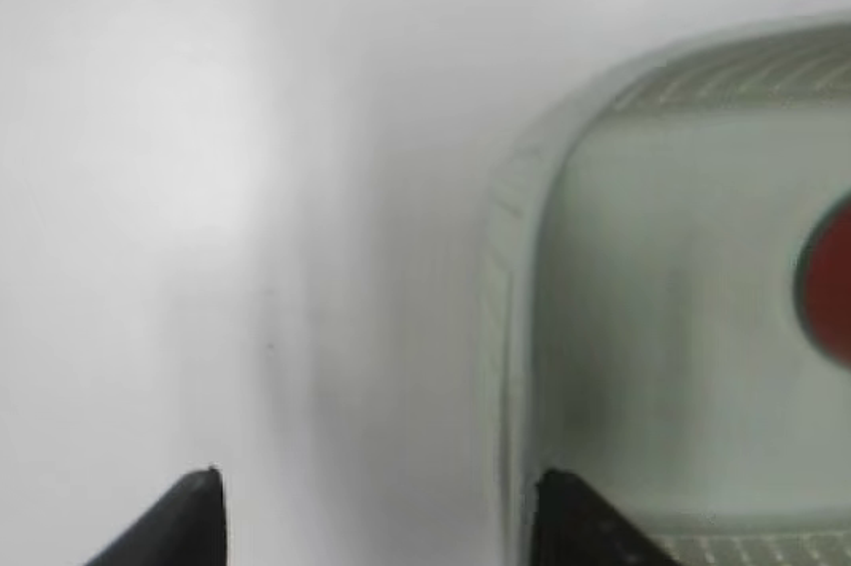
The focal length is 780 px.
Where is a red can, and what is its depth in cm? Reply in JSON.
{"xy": [842, 285], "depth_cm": 22.1}
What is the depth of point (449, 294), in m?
0.241
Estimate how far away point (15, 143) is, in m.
0.226
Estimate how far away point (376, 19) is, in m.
0.223
